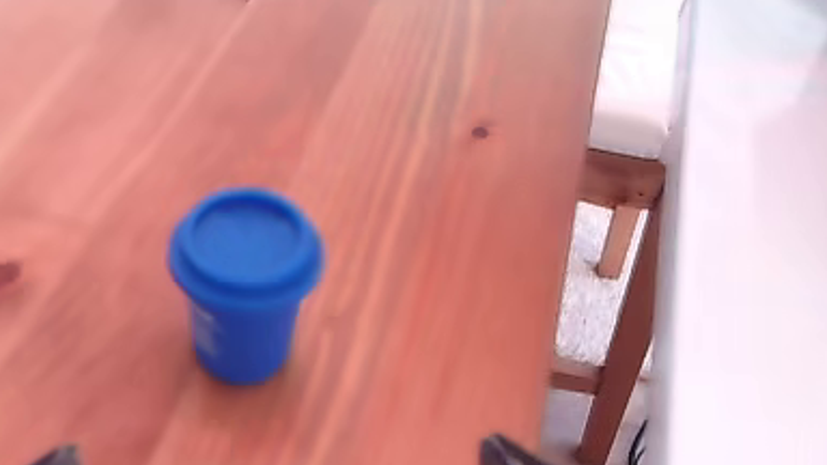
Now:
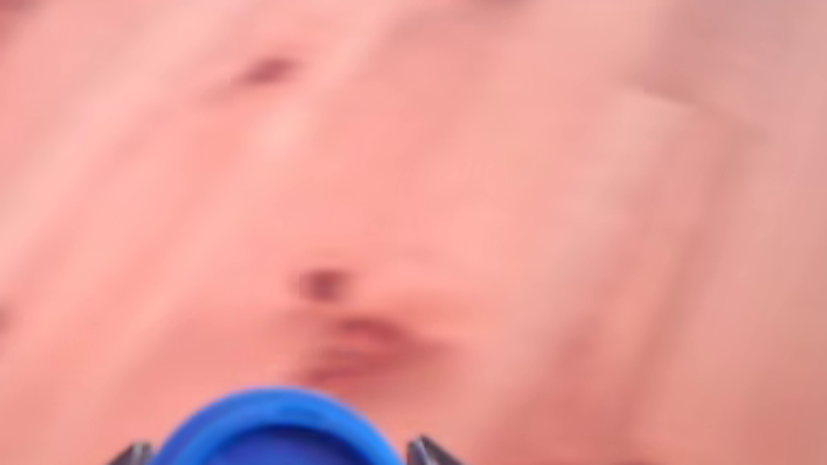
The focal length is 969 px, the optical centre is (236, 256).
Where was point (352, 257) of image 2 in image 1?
out of view
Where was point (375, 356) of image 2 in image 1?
out of view
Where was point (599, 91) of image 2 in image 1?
out of view
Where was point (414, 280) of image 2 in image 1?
out of view
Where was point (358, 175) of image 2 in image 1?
out of view
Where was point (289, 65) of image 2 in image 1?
out of view
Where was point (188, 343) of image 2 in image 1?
out of view
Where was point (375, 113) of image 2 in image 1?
out of view
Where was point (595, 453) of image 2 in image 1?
out of view
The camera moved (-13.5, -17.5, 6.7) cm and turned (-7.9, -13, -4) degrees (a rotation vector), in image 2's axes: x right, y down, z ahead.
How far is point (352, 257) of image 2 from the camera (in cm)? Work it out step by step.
In image 1: out of view, so can't triangulate
Depth by eye: about 32.3 cm
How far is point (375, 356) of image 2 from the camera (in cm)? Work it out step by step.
In image 1: out of view, so can't triangulate
Depth by eye: about 30.0 cm
